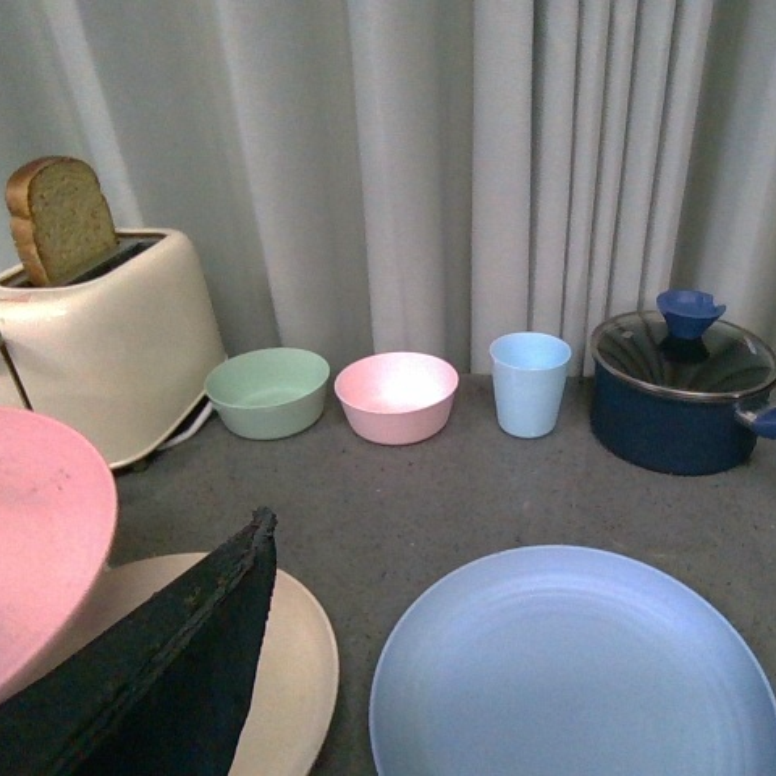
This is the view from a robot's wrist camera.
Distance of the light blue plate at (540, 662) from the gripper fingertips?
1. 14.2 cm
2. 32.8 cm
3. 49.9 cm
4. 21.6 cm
2
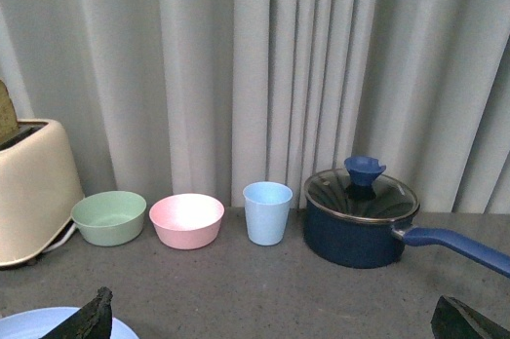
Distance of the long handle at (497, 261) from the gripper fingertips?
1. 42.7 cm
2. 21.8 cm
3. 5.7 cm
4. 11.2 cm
1
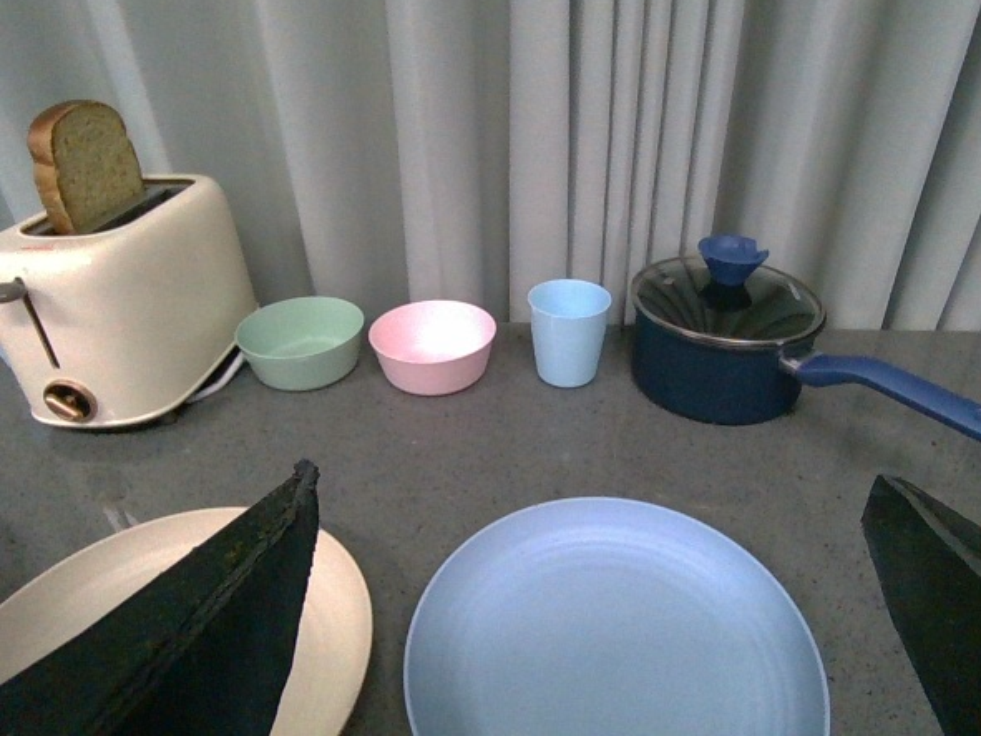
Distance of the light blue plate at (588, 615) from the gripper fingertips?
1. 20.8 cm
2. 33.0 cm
2
